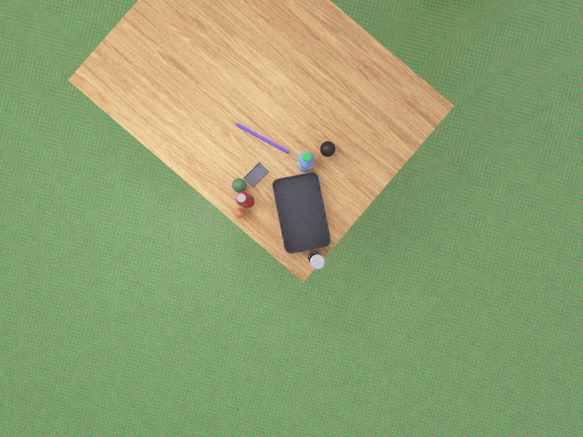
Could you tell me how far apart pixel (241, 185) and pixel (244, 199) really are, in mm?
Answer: 126 millimeters
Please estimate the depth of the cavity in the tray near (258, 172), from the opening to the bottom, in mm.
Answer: 9 millimeters
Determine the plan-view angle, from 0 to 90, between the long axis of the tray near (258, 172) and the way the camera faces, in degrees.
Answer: 41°
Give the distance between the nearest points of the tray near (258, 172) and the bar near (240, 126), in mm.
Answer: 83 millimeters
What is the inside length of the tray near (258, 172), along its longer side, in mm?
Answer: 87 millimeters
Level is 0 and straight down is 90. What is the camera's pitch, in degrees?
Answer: 89°
